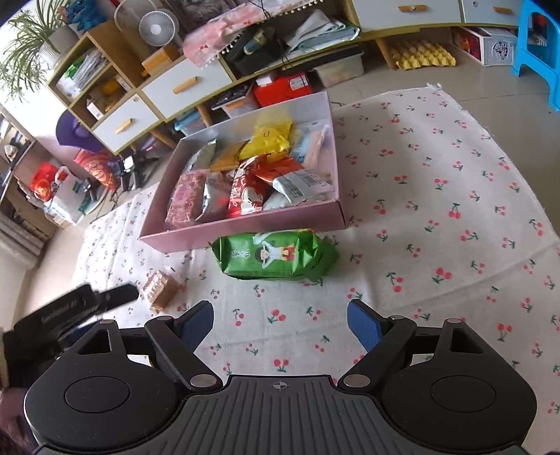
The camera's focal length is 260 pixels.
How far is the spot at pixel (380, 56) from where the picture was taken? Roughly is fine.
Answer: About 90 cm
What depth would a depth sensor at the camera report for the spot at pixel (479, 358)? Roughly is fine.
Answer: About 5 cm
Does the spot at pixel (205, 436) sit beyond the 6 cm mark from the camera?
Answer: No
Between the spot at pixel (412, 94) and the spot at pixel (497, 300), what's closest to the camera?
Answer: The spot at pixel (497, 300)
